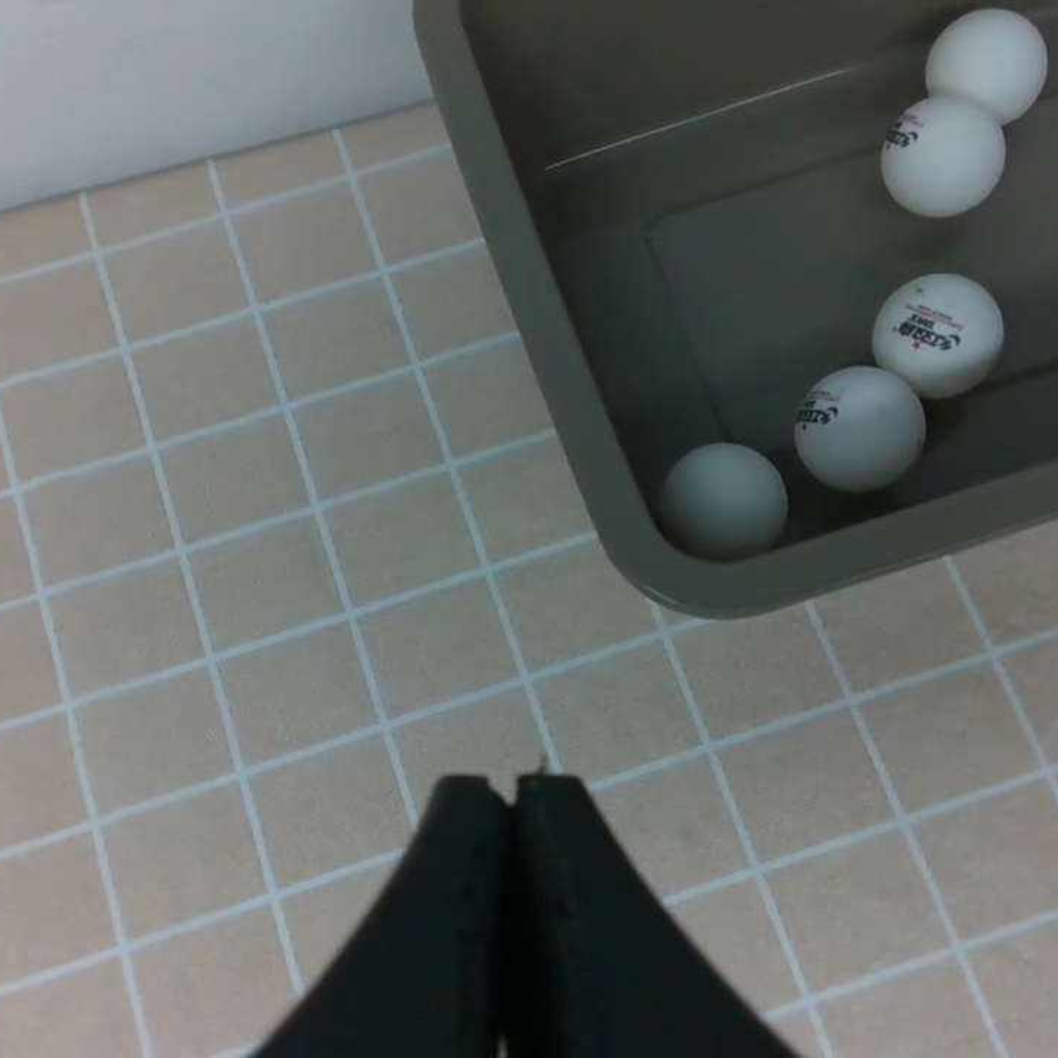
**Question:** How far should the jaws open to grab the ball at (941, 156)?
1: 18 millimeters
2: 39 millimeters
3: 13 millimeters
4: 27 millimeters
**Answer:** 2: 39 millimeters

